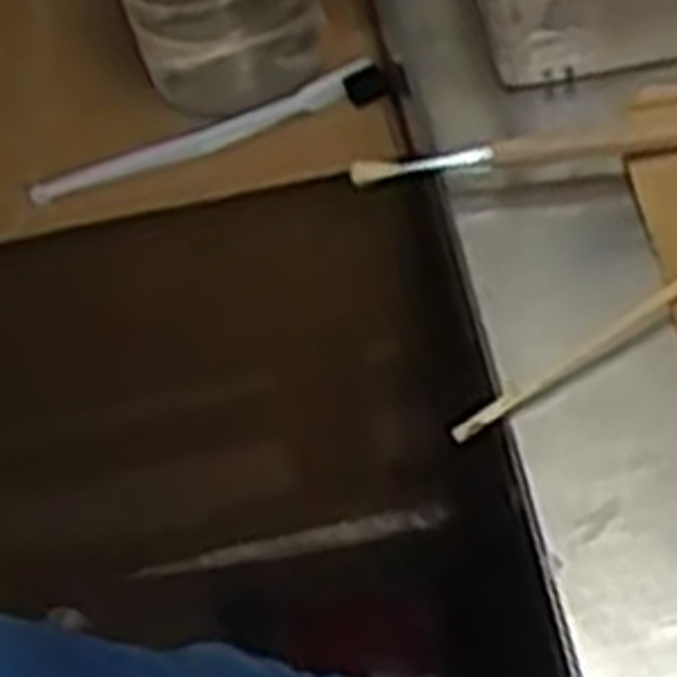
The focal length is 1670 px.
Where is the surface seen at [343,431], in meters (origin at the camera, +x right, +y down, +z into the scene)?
(0.003, 0.053, 0.950)

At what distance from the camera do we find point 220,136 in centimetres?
80.6

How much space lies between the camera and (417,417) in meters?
0.941

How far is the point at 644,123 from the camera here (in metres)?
0.639

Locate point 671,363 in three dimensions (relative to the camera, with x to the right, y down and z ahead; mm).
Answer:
(115, 9, 574)

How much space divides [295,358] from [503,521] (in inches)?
7.36

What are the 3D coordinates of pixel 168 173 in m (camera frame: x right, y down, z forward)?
(-0.079, -0.077, 0.792)

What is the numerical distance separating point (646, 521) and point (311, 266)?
33.7 cm

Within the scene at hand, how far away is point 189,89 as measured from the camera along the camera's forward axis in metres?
0.856

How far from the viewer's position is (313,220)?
806 mm

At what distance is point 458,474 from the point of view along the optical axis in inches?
38.36

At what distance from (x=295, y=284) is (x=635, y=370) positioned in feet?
1.000

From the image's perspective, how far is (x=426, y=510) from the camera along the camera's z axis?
3.272 ft

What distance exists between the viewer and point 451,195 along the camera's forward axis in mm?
647

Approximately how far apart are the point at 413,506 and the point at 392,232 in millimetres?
236

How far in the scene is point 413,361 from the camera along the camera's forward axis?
0.902 meters

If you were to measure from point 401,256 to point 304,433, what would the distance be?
159 millimetres
